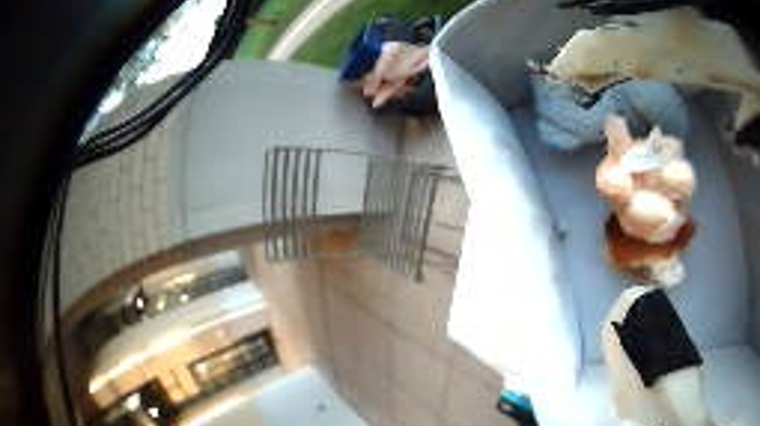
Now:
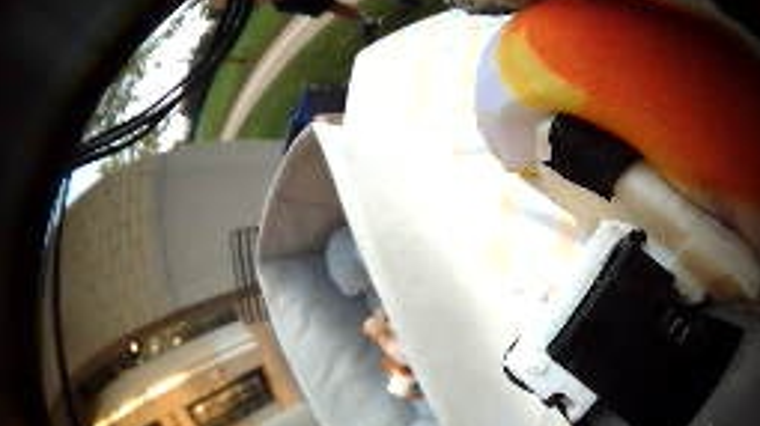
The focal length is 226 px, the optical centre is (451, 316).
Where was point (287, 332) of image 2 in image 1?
[475, 154]
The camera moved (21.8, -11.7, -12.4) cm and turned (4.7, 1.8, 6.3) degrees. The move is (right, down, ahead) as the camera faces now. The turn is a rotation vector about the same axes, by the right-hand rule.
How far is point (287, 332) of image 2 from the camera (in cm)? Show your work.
Match in image 1: (475, 154)
Lens distortion: too large to triangulate
Depth ~ 26.0 cm
